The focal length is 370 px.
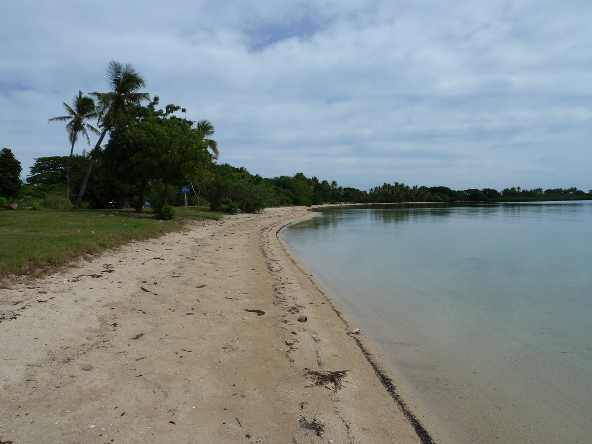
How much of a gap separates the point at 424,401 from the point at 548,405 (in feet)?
4.89

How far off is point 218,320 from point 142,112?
933 inches

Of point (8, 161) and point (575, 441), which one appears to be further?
point (8, 161)

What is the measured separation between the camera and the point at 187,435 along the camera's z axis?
10.0ft

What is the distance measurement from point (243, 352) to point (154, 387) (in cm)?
135

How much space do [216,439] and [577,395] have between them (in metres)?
4.35

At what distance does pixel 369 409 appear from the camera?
3758 millimetres

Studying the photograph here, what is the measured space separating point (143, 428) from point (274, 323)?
3.15m

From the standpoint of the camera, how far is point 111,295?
20.7ft

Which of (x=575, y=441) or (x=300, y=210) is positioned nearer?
(x=575, y=441)

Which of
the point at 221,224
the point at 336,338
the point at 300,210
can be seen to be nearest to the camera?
the point at 336,338

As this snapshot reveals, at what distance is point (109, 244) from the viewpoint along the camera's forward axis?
32.0 feet

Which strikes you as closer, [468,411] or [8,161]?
[468,411]

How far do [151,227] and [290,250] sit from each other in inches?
238

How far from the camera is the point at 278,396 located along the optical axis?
380 centimetres

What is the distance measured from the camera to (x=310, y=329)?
5.97 meters

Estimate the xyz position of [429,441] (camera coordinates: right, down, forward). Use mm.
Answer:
(1211, 1989, 3355)

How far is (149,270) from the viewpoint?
8.55m

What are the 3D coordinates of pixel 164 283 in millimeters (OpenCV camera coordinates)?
(-2753, 1286, 7746)

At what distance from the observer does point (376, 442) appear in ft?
10.6

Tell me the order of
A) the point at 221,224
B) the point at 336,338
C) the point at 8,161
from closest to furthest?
the point at 336,338 < the point at 221,224 < the point at 8,161

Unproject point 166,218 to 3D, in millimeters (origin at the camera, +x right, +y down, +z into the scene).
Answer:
(-7172, -178, 20484)

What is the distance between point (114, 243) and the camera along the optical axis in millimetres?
10117
